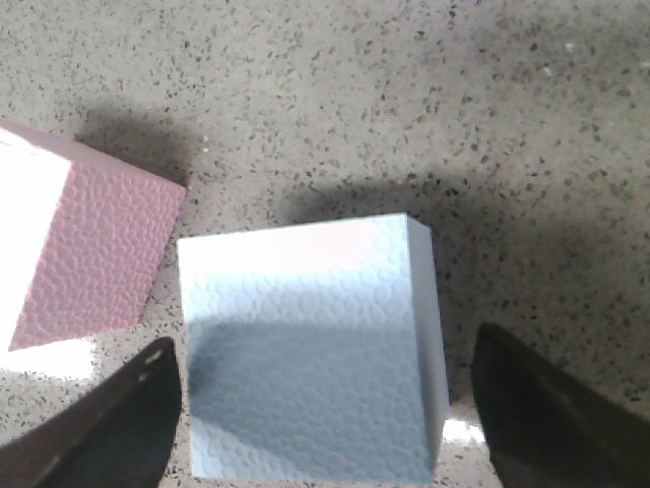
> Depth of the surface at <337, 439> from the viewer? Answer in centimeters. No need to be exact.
Looks like 11cm.
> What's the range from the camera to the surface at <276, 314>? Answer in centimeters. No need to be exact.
Roughly 12cm.
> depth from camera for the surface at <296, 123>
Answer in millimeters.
Its depth is about 188mm.
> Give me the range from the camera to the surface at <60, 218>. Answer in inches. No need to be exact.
Somewhere near 6in.
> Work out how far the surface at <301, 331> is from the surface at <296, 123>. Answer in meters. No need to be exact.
It comes to 0.10m.
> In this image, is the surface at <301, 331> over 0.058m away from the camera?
yes
